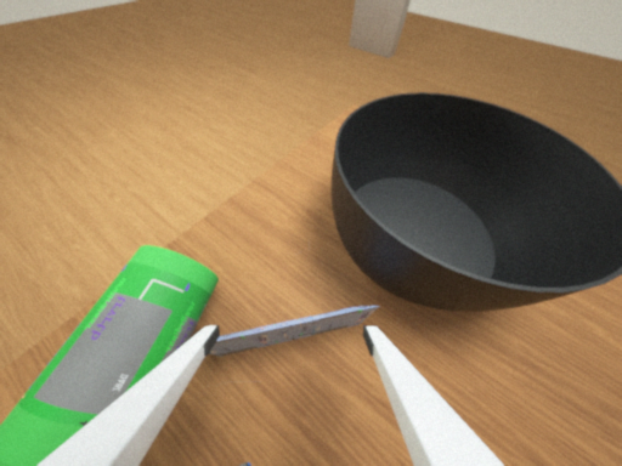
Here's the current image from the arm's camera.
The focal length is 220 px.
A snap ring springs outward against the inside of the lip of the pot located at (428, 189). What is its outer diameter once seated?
about 20.9 cm
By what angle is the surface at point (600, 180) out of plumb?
about 0 degrees
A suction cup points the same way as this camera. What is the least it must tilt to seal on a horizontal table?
about 33 degrees
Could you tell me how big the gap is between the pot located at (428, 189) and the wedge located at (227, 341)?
about 2.4 cm
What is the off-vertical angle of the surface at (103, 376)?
about 62 degrees
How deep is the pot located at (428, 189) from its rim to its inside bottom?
about 9.9 cm
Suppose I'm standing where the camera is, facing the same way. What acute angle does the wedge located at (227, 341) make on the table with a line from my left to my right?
about 12 degrees
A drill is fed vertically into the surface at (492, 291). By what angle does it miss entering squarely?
about 90 degrees
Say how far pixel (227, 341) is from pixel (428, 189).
about 28.7 cm
